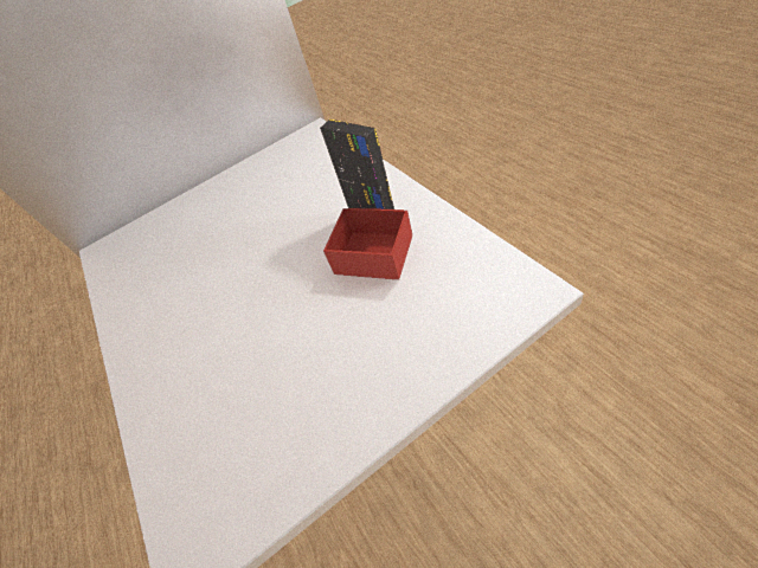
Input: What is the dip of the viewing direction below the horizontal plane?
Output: 50 degrees.
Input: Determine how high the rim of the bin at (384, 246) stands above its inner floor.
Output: 0.057 metres.
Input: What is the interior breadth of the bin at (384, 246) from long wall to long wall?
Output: 0.095 metres.
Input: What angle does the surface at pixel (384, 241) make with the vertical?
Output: 90 degrees.
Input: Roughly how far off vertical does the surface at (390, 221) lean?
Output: 0 degrees.
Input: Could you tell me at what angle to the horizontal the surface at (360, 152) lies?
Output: 90 degrees.
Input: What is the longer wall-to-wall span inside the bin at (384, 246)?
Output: 0.111 metres.
